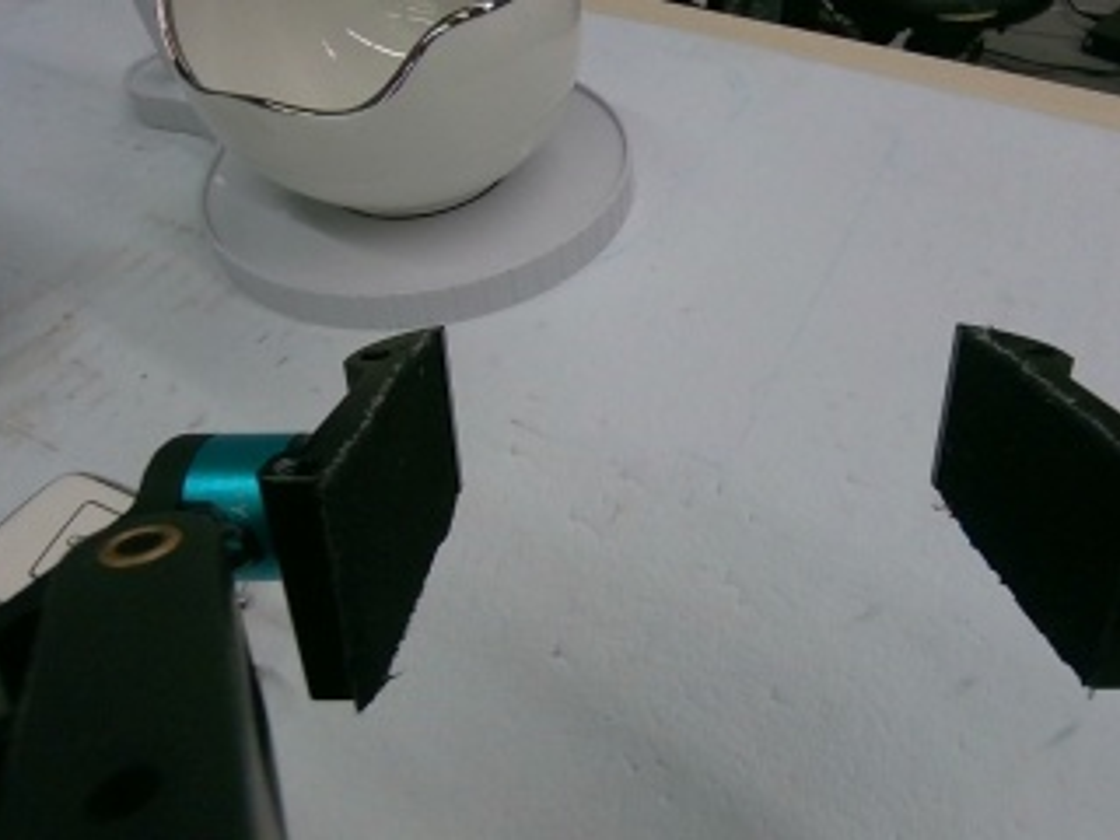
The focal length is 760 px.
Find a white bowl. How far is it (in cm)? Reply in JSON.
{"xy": [383, 99], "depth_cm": 21.5}
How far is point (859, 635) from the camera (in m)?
0.187
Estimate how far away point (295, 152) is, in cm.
23.1
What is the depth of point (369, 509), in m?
0.084
